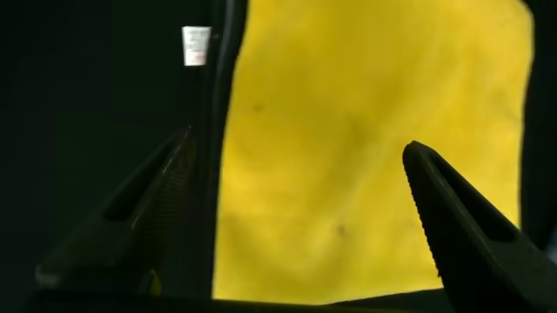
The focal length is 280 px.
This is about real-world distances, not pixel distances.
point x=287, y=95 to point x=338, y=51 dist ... 5.5 cm
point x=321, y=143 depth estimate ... 22.6 cm
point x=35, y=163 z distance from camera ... 18.8 cm
